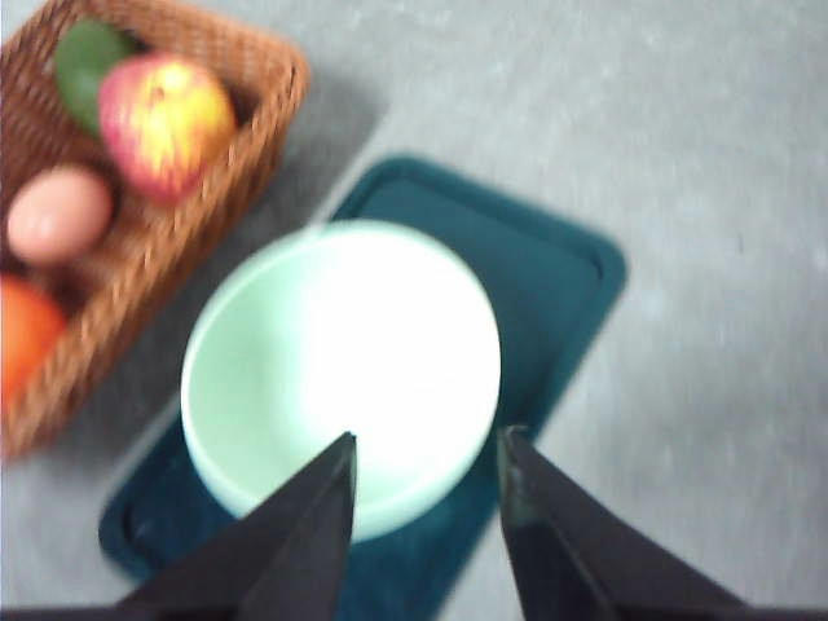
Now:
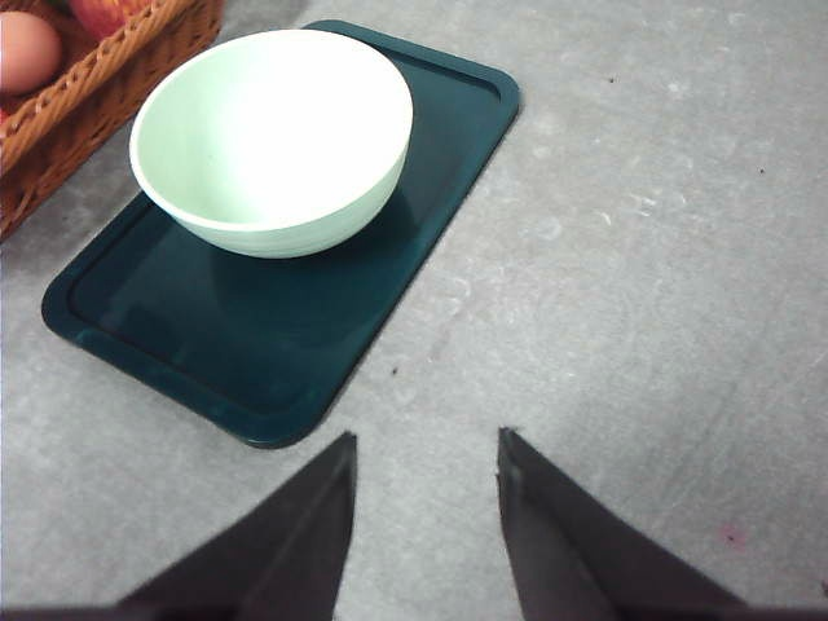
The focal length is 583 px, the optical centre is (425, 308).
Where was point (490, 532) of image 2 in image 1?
out of view
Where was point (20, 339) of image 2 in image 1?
[76, 564]
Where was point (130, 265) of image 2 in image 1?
[186, 480]
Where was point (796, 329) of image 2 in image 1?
out of view
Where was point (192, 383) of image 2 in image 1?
out of view
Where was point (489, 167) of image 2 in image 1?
[586, 366]
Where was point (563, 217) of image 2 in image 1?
[676, 447]
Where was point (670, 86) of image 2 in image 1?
[817, 258]
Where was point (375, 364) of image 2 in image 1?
out of view
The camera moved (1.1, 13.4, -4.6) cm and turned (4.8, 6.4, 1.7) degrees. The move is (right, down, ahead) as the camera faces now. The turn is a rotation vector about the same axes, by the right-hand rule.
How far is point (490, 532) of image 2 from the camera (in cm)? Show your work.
In image 1: out of view, so can't triangulate
Depth ~ 24.3 cm
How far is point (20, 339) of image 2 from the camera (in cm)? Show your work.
In image 1: (76, 564)
Lens distortion: small
Without the rotation = (76, 564) rotated by (-4.8, -6.4, -1.7) degrees = (-28, 661)
Parallax in y = 661 - 339 = 322 px
Pixels from centre = 661 - 308 = 353 px
Depth = (focal length * move down - pixels from centre * move ahead) / parallax = (583 * 13.4 - 353 * (-4.6)) / 322 = (7812.2 - (-1623.8)) / 322 = 9436 / 322 = 29.3 cm
